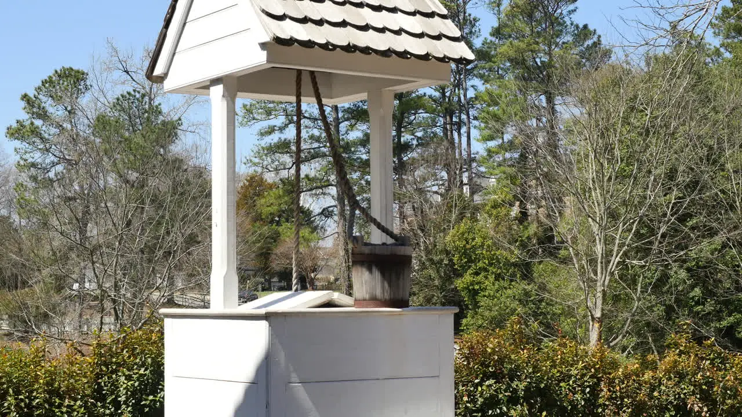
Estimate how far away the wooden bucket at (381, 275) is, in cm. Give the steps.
Endpoints: (381, 244), (381, 307)
Physical span ≈ 31.3 cm
Span in the image = 307 - 244 = 63 px
Focal length ≈ 780 px
Distance from the camera = focal length * physical span / span in the image = 780 * 31.3 / 63 = 387.5 cm
